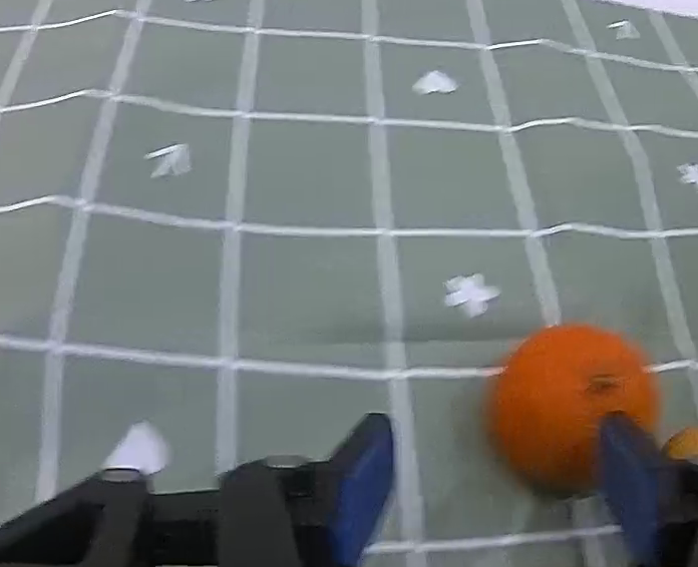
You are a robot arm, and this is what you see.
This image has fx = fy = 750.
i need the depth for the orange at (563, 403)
6.7 in

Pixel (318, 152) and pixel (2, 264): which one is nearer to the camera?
Pixel (2, 264)

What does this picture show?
It shows a gripper with blue-tipped fingers close to an orange on a grey-green surface with a white grid pattern.

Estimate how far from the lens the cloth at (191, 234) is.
8.9 in

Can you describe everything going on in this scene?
A round orange fruit sits on a grey-green surface patterned with white grid lines and small white shapes. Dark gripper parts with blue tips reach in from the bottom, one of them overlapping the fruit. Part of another orange-yellow object peeks in at the right edge.

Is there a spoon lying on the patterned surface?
No, no spoon is visible.

